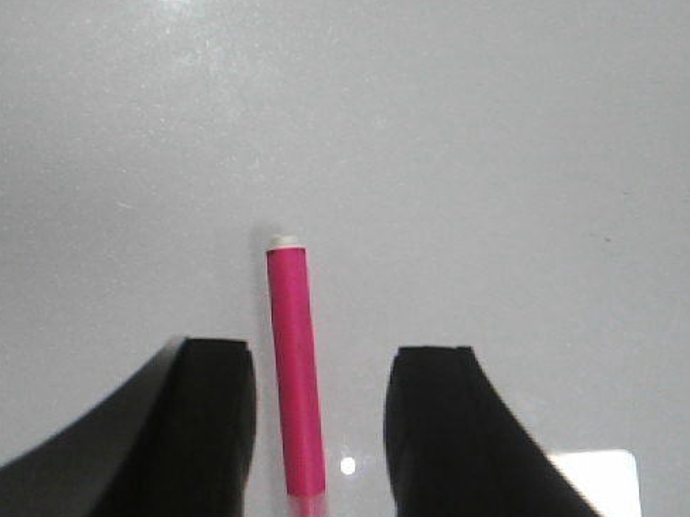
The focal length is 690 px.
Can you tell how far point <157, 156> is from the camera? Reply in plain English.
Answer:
About 28.6 centimetres.
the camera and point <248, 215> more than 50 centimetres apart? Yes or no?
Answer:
No
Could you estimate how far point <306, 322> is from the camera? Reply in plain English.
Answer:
I'd say 27.3 centimetres.
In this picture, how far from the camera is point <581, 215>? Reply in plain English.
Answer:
Around 30.2 centimetres.
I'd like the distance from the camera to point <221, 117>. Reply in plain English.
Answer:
Close to 29.0 centimetres.
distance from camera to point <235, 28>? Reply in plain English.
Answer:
Approximately 29.5 centimetres.
